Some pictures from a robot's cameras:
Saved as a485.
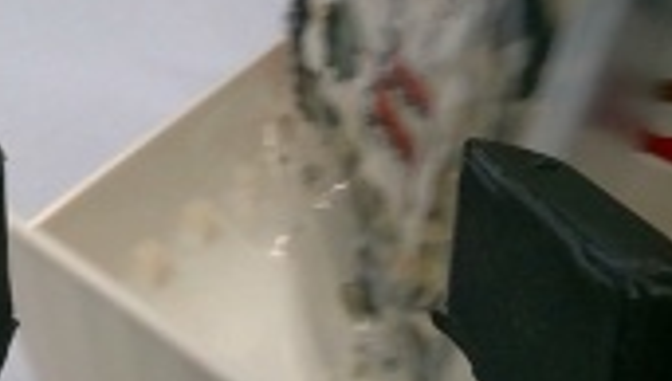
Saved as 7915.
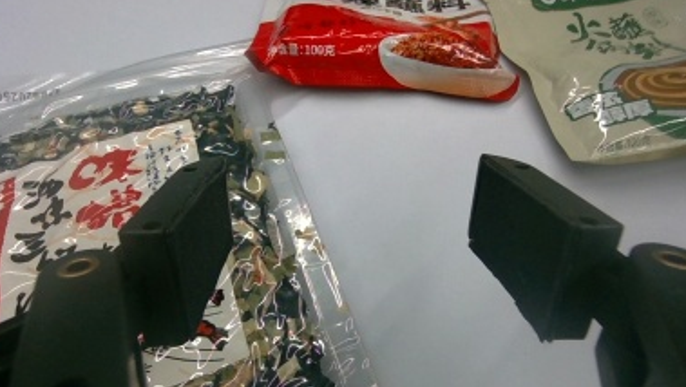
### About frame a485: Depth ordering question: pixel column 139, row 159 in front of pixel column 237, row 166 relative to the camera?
yep

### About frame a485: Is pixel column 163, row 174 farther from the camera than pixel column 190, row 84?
nope

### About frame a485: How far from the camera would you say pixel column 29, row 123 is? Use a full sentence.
The camera sees pixel column 29, row 123 at a depth of 34.2 centimetres.

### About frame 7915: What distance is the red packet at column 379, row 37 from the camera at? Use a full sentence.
From the lens, the red packet at column 379, row 37 is about 20.7 centimetres away.

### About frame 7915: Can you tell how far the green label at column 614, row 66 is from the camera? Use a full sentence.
The depth of the green label at column 614, row 66 is 20.7 centimetres.

